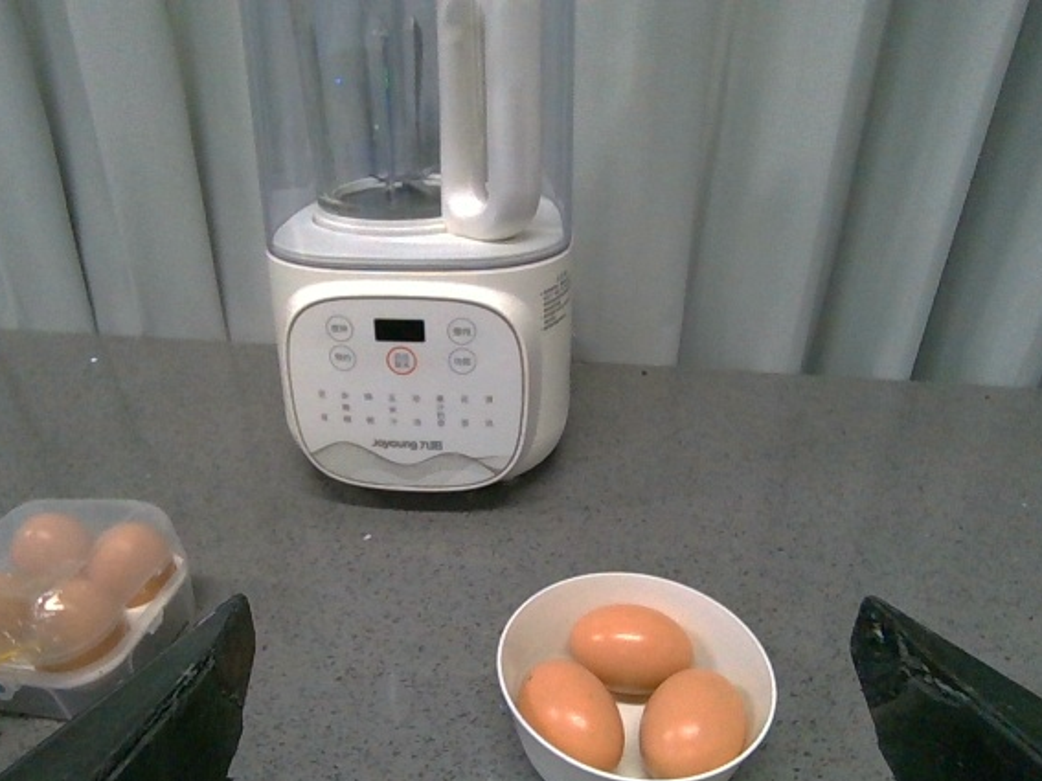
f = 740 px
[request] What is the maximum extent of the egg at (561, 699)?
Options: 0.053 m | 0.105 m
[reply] 0.053 m
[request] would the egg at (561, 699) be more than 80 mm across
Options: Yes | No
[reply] No
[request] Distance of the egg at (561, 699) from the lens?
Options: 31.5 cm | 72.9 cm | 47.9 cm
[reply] 31.5 cm
